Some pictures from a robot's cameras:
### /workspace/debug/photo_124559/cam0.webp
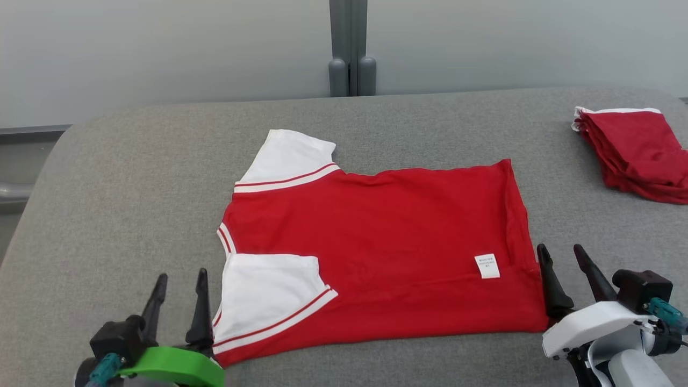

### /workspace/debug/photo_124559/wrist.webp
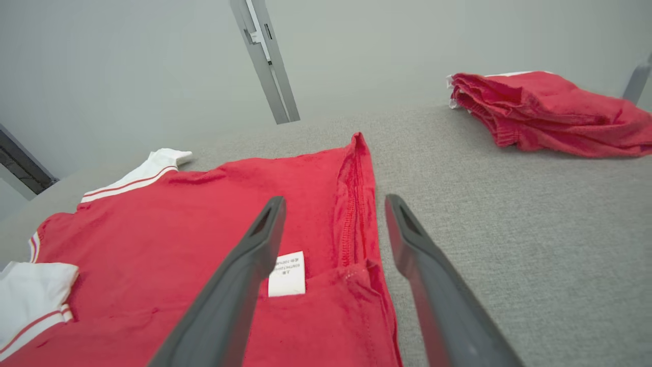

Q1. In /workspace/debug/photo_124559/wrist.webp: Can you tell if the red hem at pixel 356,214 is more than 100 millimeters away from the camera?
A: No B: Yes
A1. B

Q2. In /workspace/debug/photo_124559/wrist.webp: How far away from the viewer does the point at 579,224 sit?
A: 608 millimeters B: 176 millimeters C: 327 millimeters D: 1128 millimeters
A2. B

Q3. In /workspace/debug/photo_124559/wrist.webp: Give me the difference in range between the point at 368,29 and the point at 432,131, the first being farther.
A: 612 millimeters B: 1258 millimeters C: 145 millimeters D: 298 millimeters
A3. D

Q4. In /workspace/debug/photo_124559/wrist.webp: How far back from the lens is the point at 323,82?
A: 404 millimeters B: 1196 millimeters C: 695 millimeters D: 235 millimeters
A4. C

